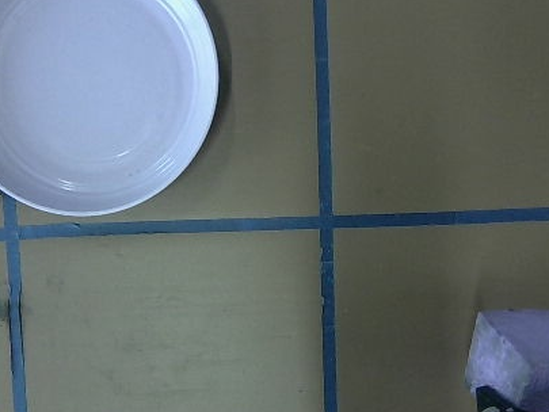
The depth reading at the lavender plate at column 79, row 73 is 47 centimeters.
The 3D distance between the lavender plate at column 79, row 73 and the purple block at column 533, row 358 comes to 37 centimeters.
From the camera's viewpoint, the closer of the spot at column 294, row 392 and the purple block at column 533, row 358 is the purple block at column 533, row 358.
